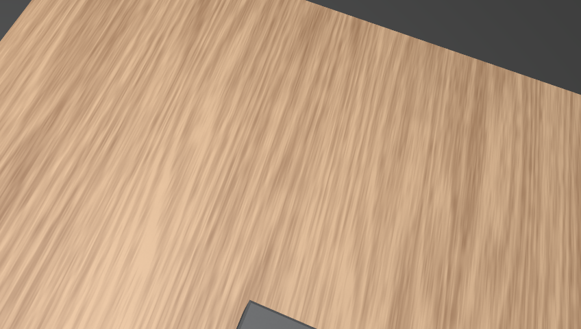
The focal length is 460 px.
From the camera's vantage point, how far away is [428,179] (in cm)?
26.3

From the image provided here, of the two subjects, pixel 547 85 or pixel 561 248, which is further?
pixel 547 85

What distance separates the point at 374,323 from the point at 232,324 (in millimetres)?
69

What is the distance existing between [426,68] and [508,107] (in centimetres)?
5.8

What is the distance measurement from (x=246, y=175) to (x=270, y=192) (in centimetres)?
1.6

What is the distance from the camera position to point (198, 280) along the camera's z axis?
218mm

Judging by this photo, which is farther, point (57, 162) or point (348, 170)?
point (348, 170)

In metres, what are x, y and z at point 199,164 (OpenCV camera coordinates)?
(-0.048, 0.000, 0.243)

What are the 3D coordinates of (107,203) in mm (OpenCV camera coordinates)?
(-90, 19, 226)

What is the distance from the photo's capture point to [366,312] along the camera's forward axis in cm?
22.5

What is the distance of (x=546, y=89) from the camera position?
12.16 inches

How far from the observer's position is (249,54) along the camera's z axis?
0.28 meters

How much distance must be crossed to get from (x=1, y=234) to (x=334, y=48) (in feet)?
0.69

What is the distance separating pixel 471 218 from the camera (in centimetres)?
25.7

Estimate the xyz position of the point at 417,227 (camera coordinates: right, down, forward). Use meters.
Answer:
(0.069, 0.034, 0.249)

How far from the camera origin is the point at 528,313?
0.24 m

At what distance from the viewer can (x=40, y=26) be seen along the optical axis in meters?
0.26

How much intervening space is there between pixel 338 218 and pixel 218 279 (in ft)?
0.23

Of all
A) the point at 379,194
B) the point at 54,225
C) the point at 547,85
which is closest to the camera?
the point at 54,225

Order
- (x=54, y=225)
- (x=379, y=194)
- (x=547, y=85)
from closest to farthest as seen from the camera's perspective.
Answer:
(x=54, y=225) < (x=379, y=194) < (x=547, y=85)

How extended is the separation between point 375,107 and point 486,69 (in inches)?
3.52

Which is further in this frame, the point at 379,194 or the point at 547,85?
the point at 547,85

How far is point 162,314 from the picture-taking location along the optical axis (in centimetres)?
20.9
